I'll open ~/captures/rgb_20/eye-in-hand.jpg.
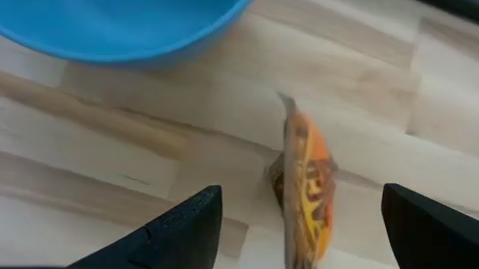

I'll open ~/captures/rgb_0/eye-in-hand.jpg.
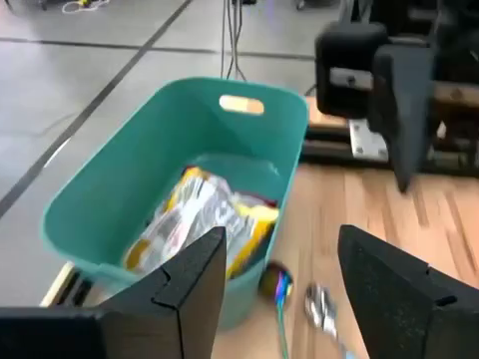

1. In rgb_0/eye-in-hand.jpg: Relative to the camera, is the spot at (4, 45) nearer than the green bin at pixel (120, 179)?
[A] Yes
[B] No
B
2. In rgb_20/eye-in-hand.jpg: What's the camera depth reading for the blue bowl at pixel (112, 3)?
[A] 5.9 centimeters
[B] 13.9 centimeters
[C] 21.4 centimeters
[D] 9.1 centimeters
C
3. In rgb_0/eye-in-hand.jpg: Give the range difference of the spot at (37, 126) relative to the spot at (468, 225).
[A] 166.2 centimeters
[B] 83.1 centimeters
A
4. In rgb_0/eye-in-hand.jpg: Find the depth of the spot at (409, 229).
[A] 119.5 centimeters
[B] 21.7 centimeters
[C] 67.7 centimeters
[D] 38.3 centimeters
D
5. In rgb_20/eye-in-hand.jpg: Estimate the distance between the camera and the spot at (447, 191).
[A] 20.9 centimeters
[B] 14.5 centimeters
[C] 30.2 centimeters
A
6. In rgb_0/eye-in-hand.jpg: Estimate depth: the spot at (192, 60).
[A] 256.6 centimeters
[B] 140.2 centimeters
A
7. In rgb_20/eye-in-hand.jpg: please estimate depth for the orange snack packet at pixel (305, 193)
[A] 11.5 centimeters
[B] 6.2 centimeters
A
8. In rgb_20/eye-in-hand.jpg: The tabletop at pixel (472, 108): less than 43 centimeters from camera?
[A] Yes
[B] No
A
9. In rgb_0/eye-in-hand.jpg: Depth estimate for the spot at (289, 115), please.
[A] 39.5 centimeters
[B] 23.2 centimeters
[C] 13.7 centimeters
A
